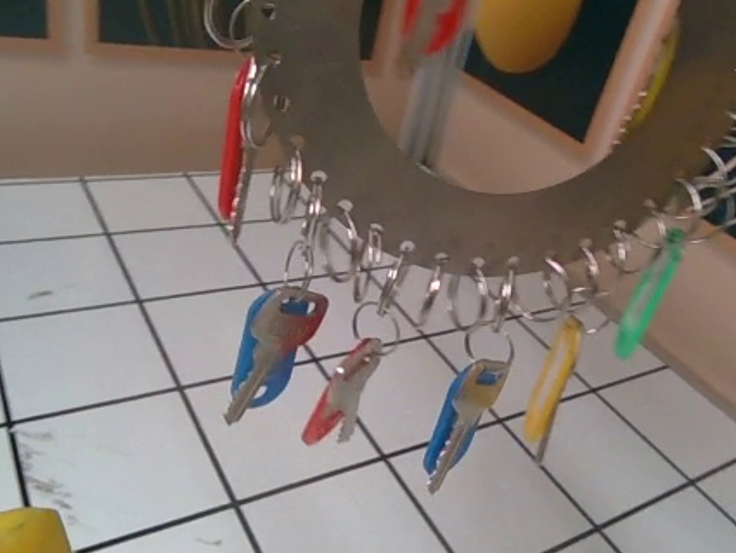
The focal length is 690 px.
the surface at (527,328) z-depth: 59.5 cm
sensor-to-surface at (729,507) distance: 45.7 cm
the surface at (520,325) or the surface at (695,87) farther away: the surface at (520,325)
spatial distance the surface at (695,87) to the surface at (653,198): 3.1 cm
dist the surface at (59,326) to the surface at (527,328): 37.2 cm
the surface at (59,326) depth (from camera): 47.8 cm
